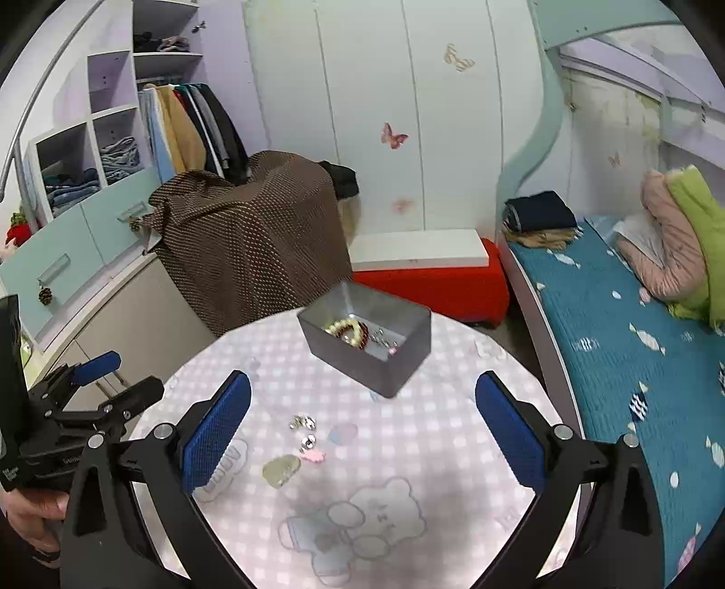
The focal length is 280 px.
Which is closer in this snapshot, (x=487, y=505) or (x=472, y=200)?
(x=487, y=505)

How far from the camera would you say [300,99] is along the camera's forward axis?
107.3 cm

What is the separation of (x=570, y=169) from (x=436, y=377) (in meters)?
1.383

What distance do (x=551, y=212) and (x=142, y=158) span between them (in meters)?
1.709

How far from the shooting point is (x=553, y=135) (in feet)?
3.034

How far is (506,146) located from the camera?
1.048 meters

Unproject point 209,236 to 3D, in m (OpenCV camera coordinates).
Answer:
(-0.447, -0.173, 0.720)

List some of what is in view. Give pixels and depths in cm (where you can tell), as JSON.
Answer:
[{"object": "pink charm", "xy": [314, 454], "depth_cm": 25.3}, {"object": "teal cover", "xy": [635, 345]}, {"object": "pale green pendant", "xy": [281, 469], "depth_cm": 23.9}, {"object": "bead bracelet", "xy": [349, 331]}, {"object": "grey box", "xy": [369, 349]}, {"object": "brown dotted cloth", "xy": [254, 236], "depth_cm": 67.9}]

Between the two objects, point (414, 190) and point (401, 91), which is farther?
point (414, 190)

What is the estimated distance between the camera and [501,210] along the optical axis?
47.93 inches

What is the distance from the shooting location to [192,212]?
27.57 inches

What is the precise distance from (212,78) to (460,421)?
162.9 centimetres

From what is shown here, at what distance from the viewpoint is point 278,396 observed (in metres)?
0.328

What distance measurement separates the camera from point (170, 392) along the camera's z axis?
345mm

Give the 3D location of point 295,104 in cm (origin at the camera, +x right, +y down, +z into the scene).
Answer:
(-31.9, -91.7, 109.0)

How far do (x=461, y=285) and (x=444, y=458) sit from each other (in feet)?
3.266

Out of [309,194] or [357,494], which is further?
[309,194]

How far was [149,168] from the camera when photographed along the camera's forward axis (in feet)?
2.450
